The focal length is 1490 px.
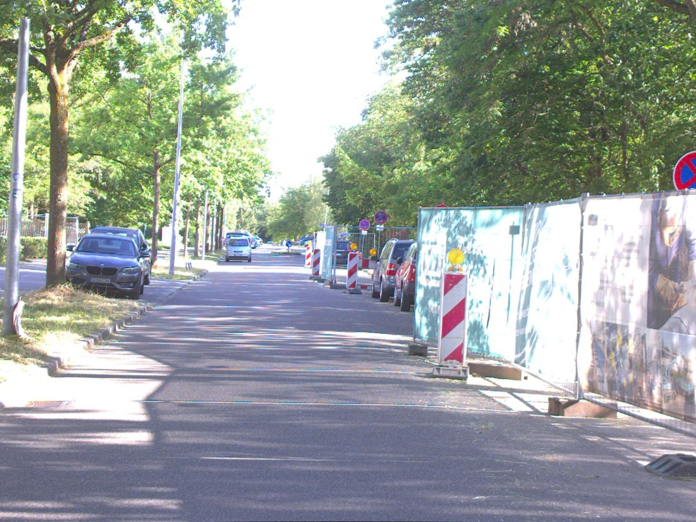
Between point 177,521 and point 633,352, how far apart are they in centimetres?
548

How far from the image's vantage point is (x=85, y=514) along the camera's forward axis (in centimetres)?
823

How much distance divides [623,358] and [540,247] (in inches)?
153

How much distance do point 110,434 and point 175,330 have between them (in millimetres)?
12474

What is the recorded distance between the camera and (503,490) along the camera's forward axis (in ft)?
30.5

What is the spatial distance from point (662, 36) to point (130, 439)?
1878 centimetres

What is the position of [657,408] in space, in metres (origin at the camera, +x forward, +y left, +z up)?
(11.98, -2.48, -1.18)

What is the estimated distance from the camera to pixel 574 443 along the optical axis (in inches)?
464

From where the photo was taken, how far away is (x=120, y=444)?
11.0 metres

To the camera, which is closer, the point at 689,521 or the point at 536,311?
the point at 689,521

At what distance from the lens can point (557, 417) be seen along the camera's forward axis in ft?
44.3

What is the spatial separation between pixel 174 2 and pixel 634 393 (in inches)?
802

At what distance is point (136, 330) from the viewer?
23.8 meters

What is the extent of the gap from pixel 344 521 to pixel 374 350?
12262mm

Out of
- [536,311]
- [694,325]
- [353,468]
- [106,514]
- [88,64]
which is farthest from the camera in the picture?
[88,64]

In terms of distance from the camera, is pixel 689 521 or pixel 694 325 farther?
pixel 694 325

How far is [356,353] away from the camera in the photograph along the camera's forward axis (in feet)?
65.5

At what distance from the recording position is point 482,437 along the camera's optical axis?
1180 cm

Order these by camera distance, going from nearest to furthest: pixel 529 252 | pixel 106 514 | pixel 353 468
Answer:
1. pixel 106 514
2. pixel 353 468
3. pixel 529 252

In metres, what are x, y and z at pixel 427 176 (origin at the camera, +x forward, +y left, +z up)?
(55.09, -2.93, 3.09)

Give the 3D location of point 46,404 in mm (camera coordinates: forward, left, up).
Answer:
(13552, 2747, -1297)

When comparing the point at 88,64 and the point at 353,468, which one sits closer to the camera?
the point at 353,468

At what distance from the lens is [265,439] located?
11.4 metres
